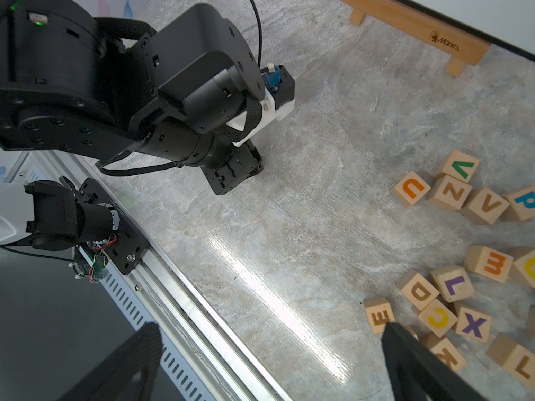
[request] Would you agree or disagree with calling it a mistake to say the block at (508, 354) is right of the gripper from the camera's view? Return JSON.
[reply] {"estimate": "disagree"}
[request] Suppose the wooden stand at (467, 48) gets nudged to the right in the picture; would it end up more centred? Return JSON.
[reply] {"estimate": "no"}
